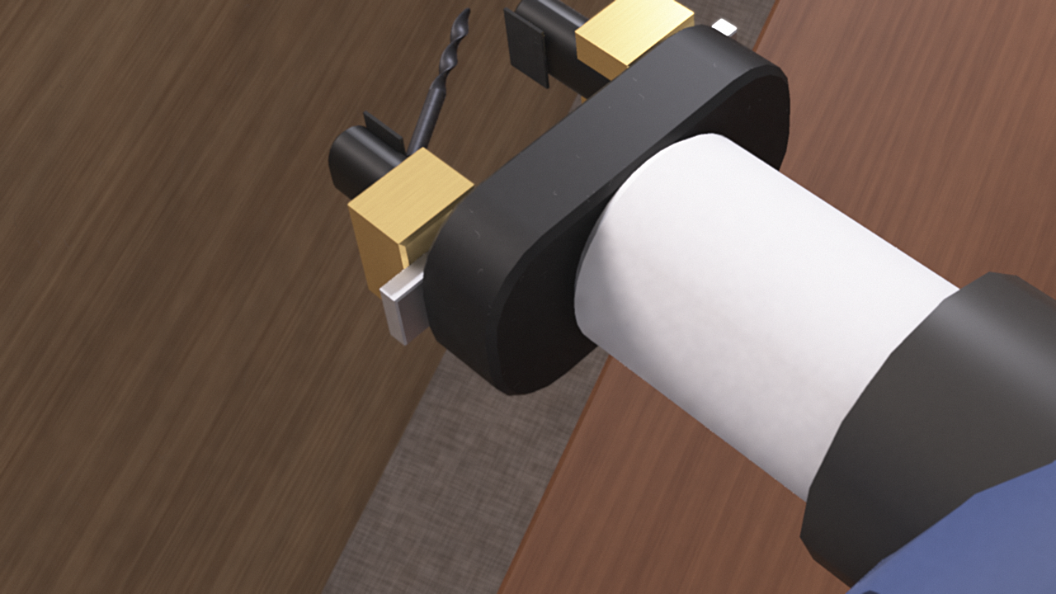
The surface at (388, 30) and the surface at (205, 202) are 0.224 m apart.
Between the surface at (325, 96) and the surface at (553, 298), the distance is 0.640 m.
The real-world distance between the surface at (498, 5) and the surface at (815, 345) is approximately 0.969 m.
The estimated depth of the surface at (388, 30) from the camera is 1.107 m.
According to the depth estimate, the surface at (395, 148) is 0.458 m from the camera.
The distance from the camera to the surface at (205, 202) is 0.930 m.
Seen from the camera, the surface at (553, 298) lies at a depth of 0.424 m.
